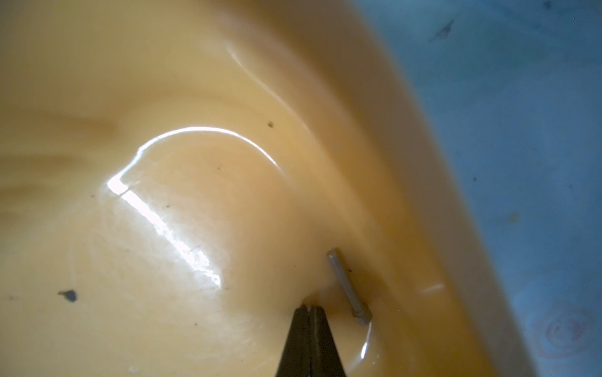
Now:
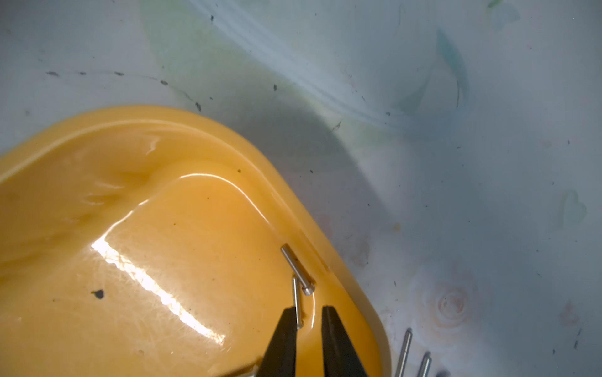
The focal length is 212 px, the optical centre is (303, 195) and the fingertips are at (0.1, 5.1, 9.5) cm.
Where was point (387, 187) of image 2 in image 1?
[506, 151]
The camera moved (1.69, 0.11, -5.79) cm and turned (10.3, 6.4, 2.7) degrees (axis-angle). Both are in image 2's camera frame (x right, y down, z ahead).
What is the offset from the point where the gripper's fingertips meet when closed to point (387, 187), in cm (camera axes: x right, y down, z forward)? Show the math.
Same point in image 1: (506, 151)
Lens distortion: small
Corrected for the turn = (506, 151) rotated by (-10.3, -6.4, -2.7) degrees = (460, 184)
Disparity in x = 460 - 387 = 73 px
Pixels from centre = 460 - 303 = 157 px
Depth = (focal length * move right - pixels from centre * move ahead) / disparity = (212 * 1.69 - 157 * (-5.79)) / 73 = (358.28 - (-909.03)) / 73 = 1267.31 / 73 = 17.4 cm
Right of the camera = (x - centre x) * depth / focal length = (387 - 303) * 17.4 / 212 = 6.9 cm
Down from the camera = (y - centre y) * depth / focal length = (187 - 195) * 17.4 / 212 = -0.7 cm
Offset = (right, down, depth) - fingertips = (6.9, -0.7, 17.4) - (0.1, 5.1, 9.5) = (6.8, -5.8, 7.9) cm
Between the fingers? no
